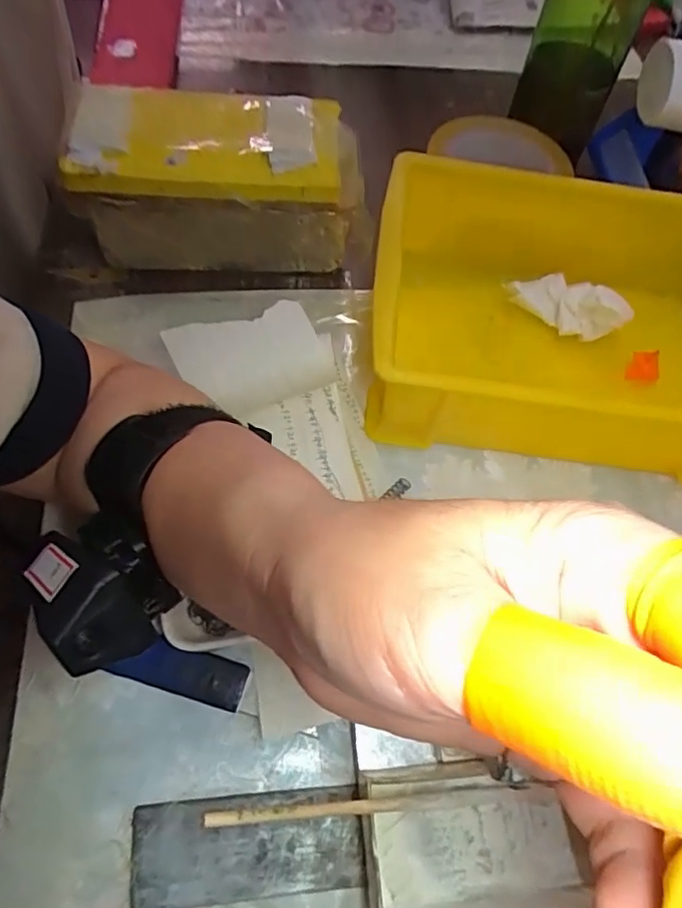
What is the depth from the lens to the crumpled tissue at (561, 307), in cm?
39.6
